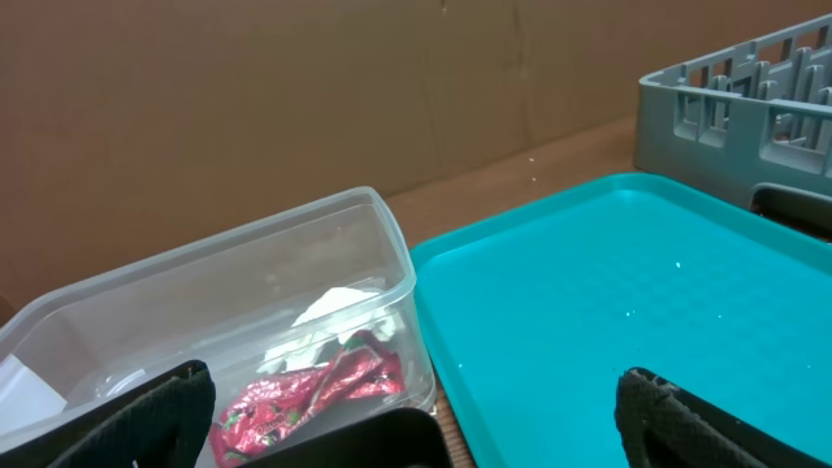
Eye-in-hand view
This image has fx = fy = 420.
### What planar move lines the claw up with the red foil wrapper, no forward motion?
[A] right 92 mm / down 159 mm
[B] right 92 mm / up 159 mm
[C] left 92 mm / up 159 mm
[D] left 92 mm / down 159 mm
[D] left 92 mm / down 159 mm

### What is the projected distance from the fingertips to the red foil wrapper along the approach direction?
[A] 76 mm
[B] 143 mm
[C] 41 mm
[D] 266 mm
[B] 143 mm

